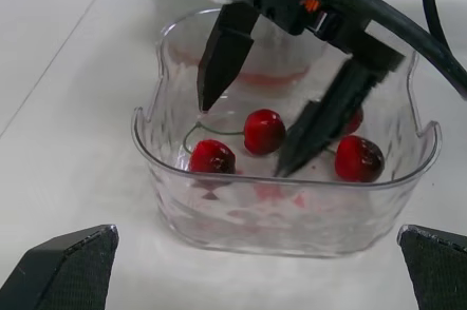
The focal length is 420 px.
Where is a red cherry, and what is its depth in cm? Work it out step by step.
Pixel: (265, 129)
Endpoints: (265, 109), (265, 154)
Size in the image = 154 - 109 = 45 px
Actual size ≈ 3.0 cm
Distance = focal length · actual size / size in the image = 420 · 3.0 / 45 = 28.0 cm
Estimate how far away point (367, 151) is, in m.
0.252
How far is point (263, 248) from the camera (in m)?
0.248
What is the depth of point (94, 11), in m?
0.428
